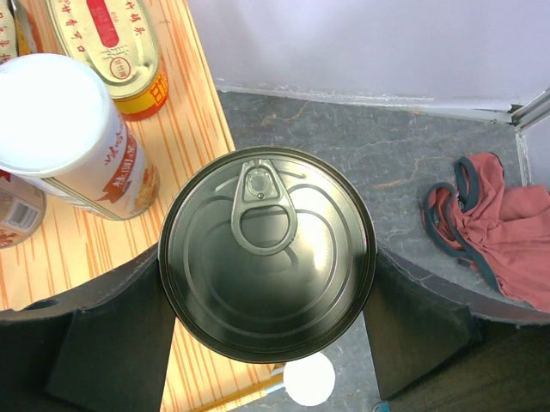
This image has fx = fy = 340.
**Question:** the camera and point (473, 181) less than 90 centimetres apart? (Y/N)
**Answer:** Y.

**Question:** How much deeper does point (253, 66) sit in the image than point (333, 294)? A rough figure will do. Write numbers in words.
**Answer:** Forty-seven centimetres.

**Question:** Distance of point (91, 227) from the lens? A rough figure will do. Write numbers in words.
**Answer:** Twenty-seven centimetres.

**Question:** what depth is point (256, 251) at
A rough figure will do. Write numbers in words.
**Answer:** Eleven centimetres.

